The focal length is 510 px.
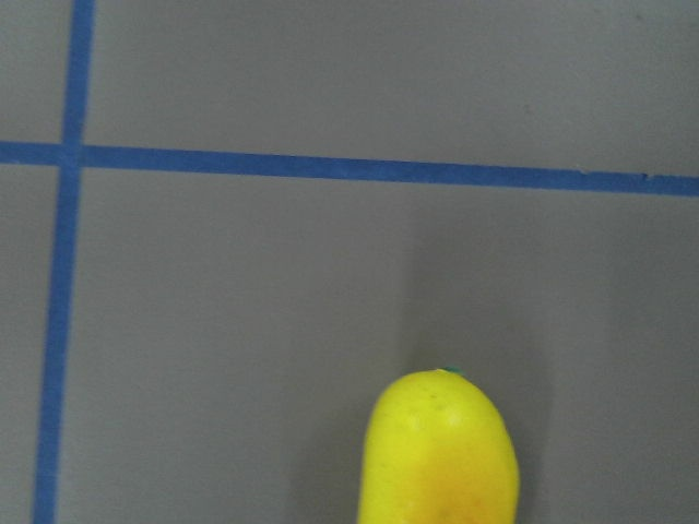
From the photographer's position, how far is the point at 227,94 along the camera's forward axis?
23.8 cm

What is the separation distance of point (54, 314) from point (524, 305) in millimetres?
221

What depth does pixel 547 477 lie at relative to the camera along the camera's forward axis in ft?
0.80

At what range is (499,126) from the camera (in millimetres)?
244

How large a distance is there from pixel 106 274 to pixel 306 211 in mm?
97

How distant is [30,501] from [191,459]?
7.6 centimetres

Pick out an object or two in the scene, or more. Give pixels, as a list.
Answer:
- mango (439,457)

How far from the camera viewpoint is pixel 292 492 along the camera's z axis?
9.40 inches

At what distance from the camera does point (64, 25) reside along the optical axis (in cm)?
23.5

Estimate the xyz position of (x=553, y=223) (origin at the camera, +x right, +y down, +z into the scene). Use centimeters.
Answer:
(9.8, -2.0, 24.5)

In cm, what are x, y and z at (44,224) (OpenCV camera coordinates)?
(-14.1, -1.8, 23.3)

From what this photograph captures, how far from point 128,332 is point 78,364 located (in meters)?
0.03

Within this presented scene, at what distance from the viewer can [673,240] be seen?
0.25 metres

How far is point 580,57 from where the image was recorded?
24.6 centimetres

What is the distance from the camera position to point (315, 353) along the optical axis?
240mm
